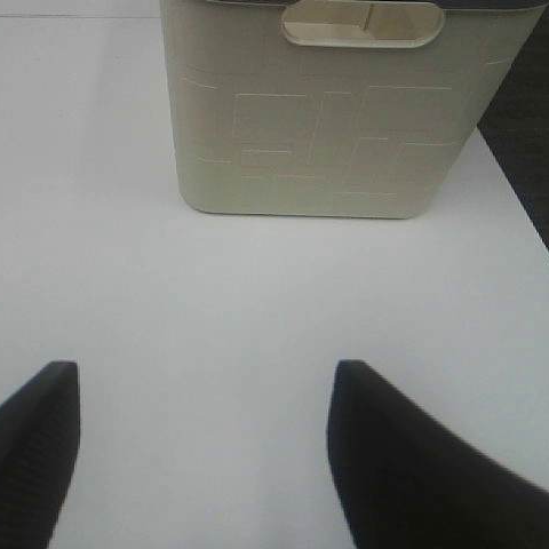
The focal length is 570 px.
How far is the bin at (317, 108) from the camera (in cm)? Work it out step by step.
True size ≈ 21.7 cm
Opposite edges: (172, 109), (484, 109)
Size in the image = 484 - 172 = 312 px
Depth = focal length × true size / size in the image = 570 × 21.7 / 312 = 39.6 cm
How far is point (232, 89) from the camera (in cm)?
38.1
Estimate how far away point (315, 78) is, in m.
0.371
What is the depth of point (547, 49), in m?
2.237
